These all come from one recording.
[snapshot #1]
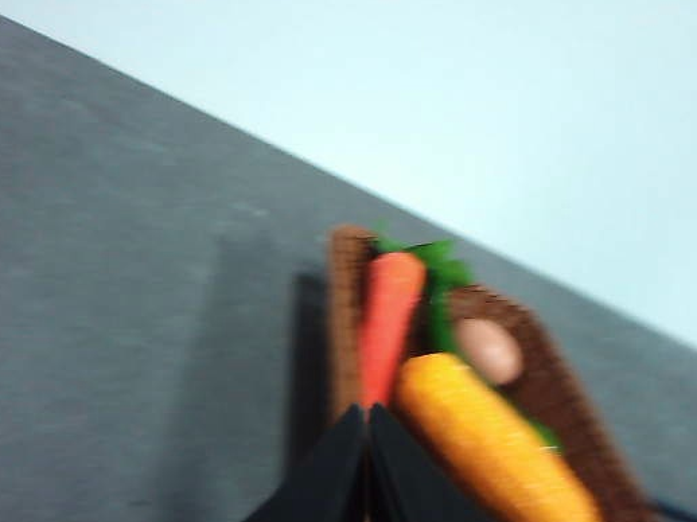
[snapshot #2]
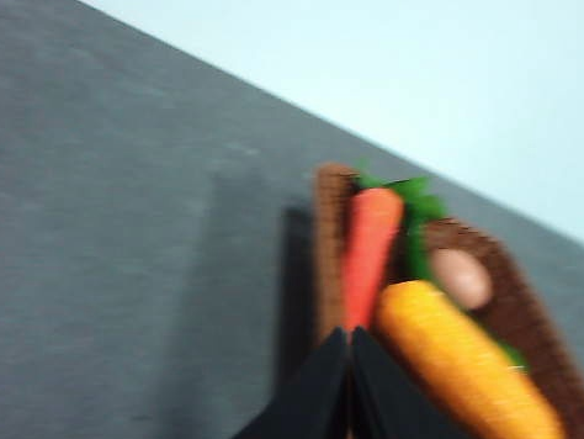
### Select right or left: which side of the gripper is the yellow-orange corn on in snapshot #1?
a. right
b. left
a.

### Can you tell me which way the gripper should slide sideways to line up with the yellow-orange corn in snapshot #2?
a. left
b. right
b.

